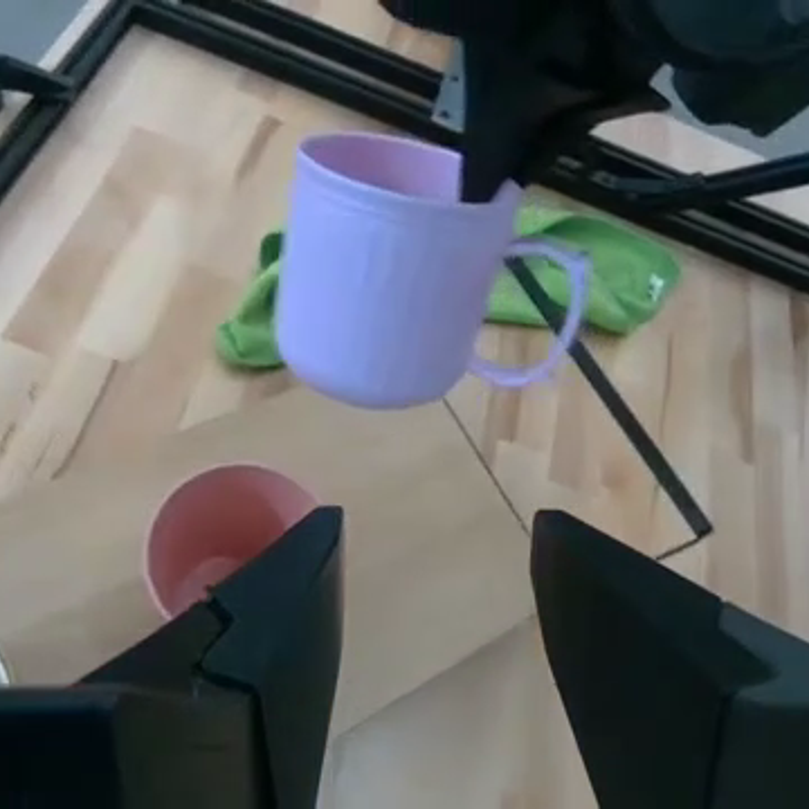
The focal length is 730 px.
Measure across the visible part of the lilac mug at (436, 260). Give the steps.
Physical size ≈ 10.5 cm
Opposite edges: (415, 405), (452, 152)
Size in pixels = √((452 - 415)² + (405 - 152)²) = 256 px
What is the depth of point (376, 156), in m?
0.294
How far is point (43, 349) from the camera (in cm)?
49.1
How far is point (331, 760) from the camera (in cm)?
41.4
